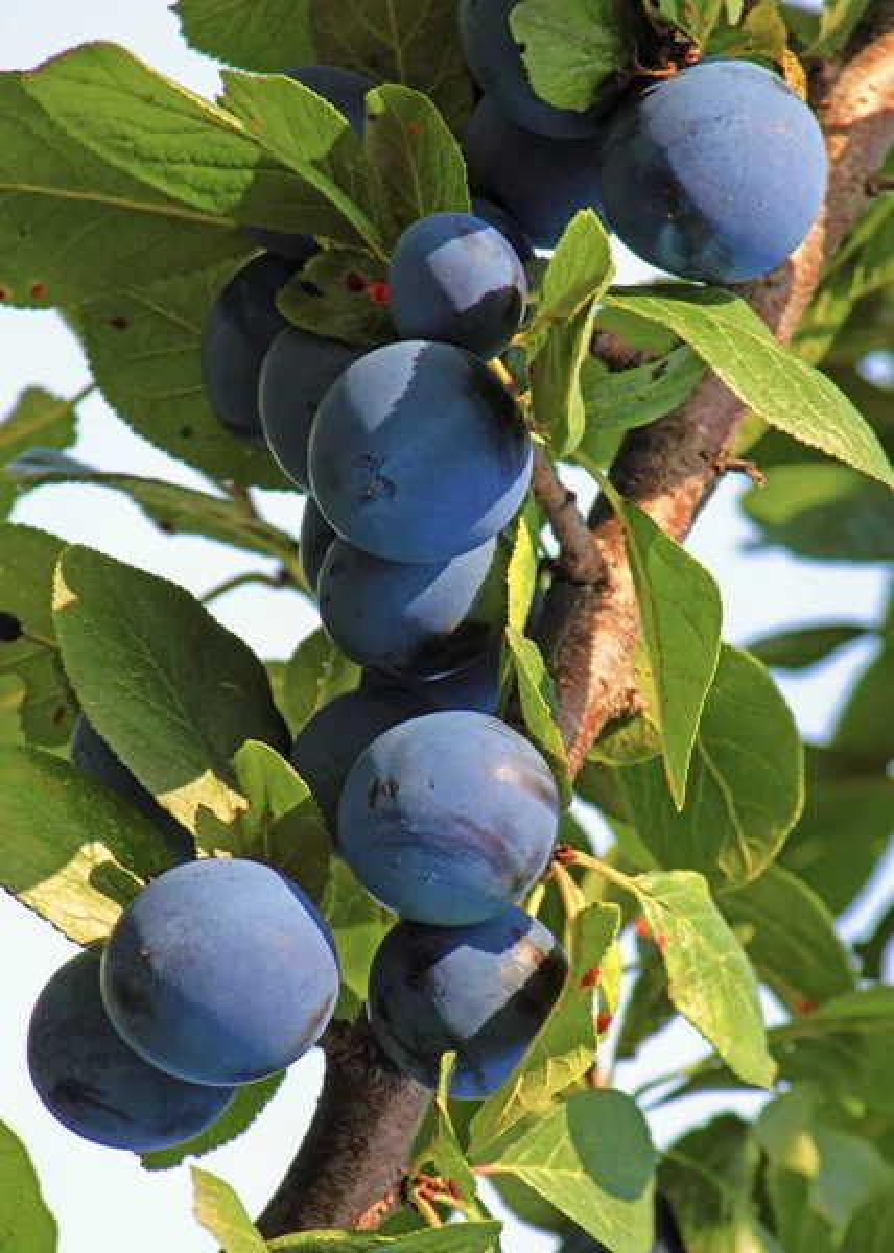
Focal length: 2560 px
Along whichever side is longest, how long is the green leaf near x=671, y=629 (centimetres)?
approx. 4.9 cm

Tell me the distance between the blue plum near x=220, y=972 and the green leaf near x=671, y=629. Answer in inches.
approx. 3.3 in

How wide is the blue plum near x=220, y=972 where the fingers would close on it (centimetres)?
approx. 2.9 cm

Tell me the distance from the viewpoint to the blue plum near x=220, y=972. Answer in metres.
approx. 0.320 m

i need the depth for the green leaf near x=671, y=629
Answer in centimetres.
approx. 35.9 cm

